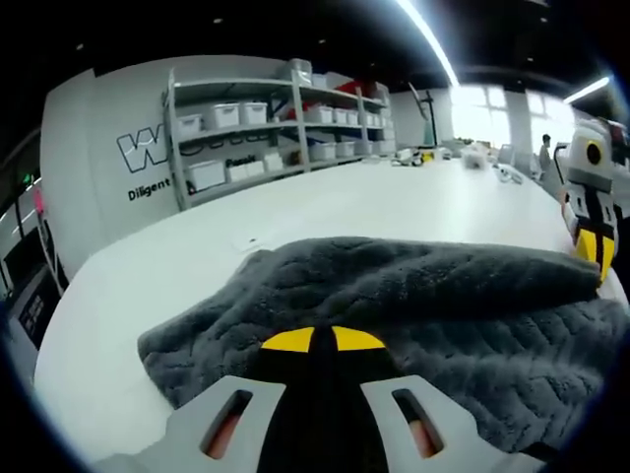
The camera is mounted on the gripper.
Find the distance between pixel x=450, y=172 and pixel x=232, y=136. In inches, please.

97.8

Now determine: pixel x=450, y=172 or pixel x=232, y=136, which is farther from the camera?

pixel x=232, y=136

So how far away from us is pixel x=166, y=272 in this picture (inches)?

9.8

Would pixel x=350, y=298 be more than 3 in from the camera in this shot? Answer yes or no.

yes

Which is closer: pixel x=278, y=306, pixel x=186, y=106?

pixel x=278, y=306

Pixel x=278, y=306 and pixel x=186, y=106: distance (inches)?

105.3

